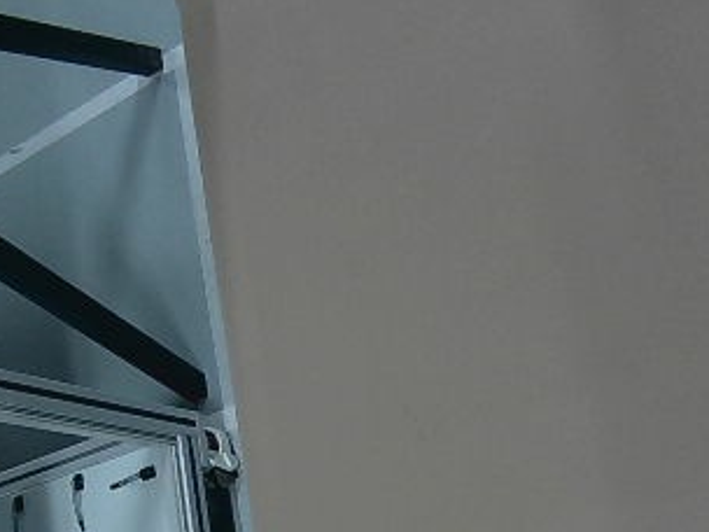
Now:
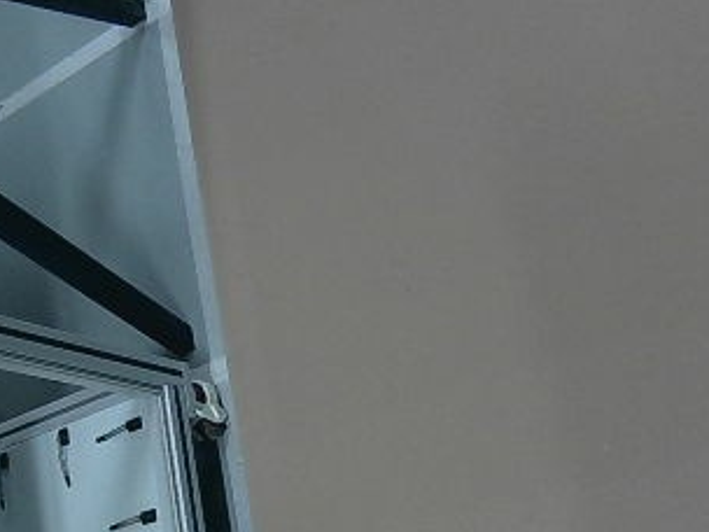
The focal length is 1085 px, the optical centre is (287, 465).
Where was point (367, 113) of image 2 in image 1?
[383, 256]
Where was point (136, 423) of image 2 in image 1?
[149, 472]
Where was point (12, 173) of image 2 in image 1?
[29, 217]
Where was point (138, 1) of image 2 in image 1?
[155, 51]
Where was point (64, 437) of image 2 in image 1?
[78, 482]
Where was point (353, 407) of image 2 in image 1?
out of view
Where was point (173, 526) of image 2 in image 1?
out of view
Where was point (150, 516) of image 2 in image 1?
out of view
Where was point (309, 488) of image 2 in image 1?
out of view
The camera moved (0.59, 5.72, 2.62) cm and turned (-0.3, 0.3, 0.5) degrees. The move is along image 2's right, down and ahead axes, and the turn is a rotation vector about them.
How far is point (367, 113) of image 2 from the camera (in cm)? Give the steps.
Same point in image 1: (383, 256)
Lens distortion: small
Without the rotation = (383, 256) rotated by (0.3, -0.3, -0.5) degrees = (376, 249)
Disparity in y = 249 - 113 = 136 px
Pixels from centre = 249 - 465 = -216 px
Depth = (focal length · move down - pixels from centre · move ahead) / disparity = (1085 · 5.72 - (-216) · 2.62) / 136 = (6206.2 - (-565.92)) / 136 = 6772.12 / 136 = 49.8 cm
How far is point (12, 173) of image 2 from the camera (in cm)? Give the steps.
Same point in image 1: (29, 217)
Lens distortion: small
Without the rotation = (29, 217) rotated by (0.3, -0.3, -0.5) degrees = (20, 213)
Disparity in y = 213 - 173 = 40 px
Pixels from centre = 213 - 465 = -252 px
Depth = (focal length · move down - pixels from centre · move ahead) / disparity = (1085 · 5.72 - (-252) · 2.62) / 40 = (6206.2 - (-660.24)) / 40 = 6866.44 / 40 = 171.7 cm
